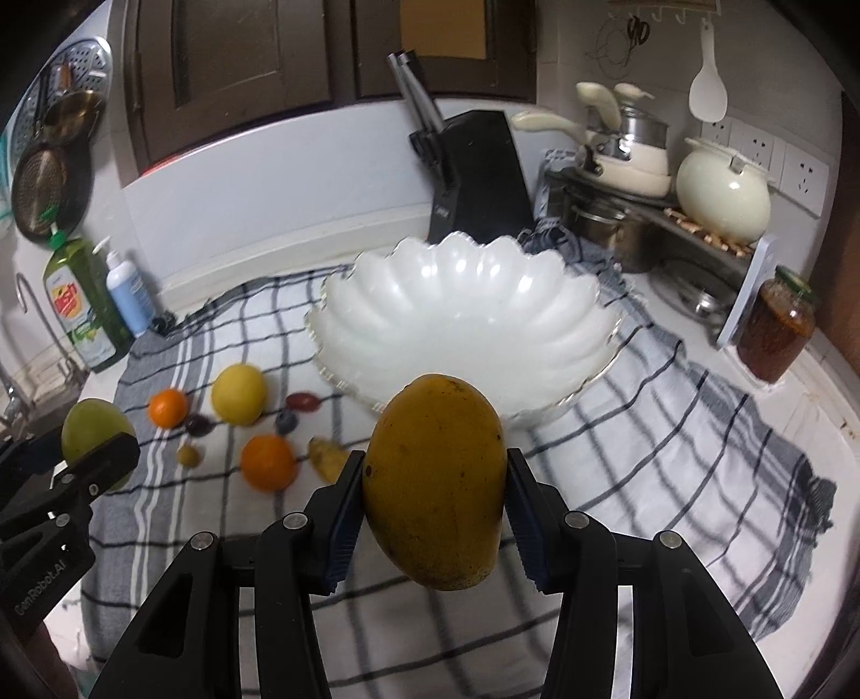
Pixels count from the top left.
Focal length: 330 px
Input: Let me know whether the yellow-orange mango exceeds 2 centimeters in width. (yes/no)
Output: yes
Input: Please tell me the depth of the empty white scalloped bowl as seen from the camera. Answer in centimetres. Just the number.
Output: 38.1
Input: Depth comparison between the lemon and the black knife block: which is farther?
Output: black knife block
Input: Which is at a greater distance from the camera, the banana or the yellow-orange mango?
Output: banana
